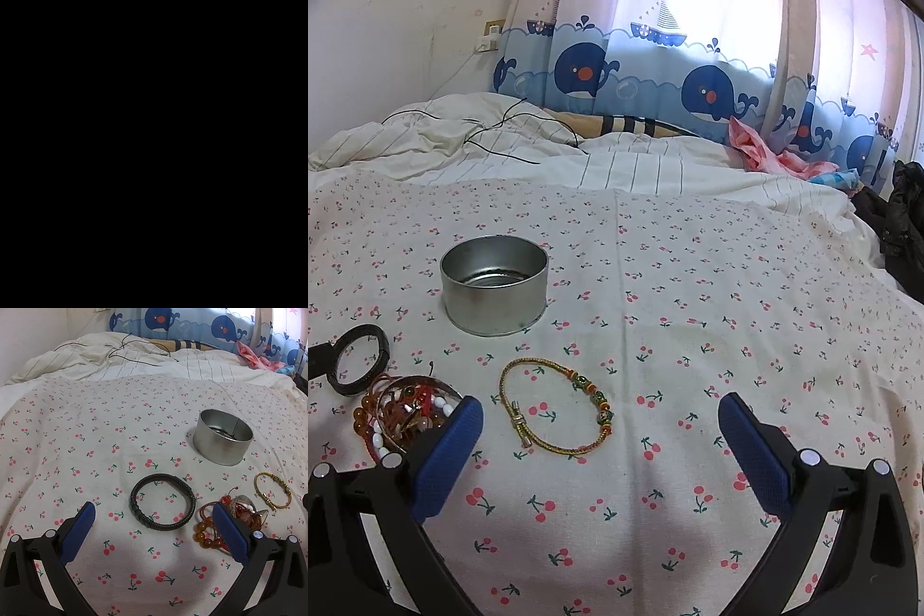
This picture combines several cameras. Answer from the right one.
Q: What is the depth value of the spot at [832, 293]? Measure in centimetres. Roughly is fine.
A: 34 cm
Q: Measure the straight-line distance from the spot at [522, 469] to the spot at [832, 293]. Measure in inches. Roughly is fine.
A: 17 in
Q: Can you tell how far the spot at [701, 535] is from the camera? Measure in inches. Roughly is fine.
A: 5 in
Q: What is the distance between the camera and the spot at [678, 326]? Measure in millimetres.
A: 250 mm
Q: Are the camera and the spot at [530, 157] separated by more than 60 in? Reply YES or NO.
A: NO
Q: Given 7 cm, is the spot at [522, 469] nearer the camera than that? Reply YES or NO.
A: NO
